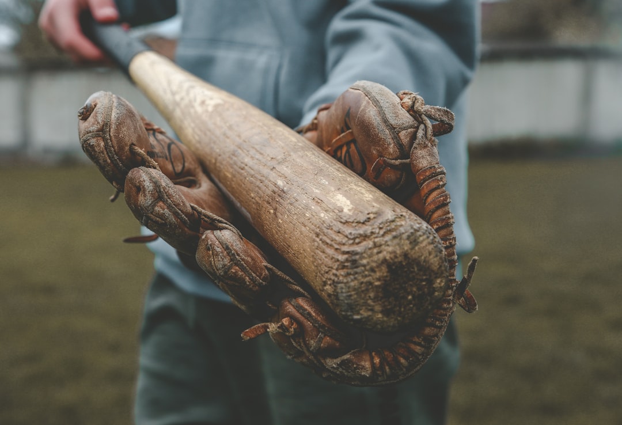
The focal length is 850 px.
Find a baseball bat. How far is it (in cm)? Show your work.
Pixel: (296, 195)
Endpoints: (92, 21), (423, 304)
Span in the image = √((423 - 92)² + (304 - 21)²) = 435 px
Actual span ≈ 28.1 cm
Depth = focal length × actual span / span in the image = 850 × 28.1 / 435 = 54.9 cm
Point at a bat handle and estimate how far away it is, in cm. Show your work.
Pixel: (113, 40)
Endpoints: (80, 18), (135, 55)
Span in the image = √((135 - 80)² + (55 - 18)²) = 66 px
Actual span ≈ 7.0 cm
Depth = focal length × actual span / span in the image = 850 × 7.0 / 66 = 90.2 cm
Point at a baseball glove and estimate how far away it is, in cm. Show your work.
Pixel: (258, 268)
Endpoints: (82, 144), (473, 299)
Span in the image = √((473 - 82)² + (299 - 144)²) = 421 px
Actual span ≈ 27.2 cm
Depth = focal length × actual span / span in the image = 850 × 27.2 / 421 = 54.9 cm
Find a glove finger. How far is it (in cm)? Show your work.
Pixel: (131, 142)
Endpoints: (78, 114), (198, 178)
Span in the image = √((198 - 78)² + (178 - 114)²) = 136 px
Actual span ≈ 9.3 cm
Depth = focal length × actual span / span in the image = 850 × 9.3 / 136 = 58.1 cm
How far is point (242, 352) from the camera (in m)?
0.819
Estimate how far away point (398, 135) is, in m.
0.541
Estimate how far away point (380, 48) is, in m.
0.661
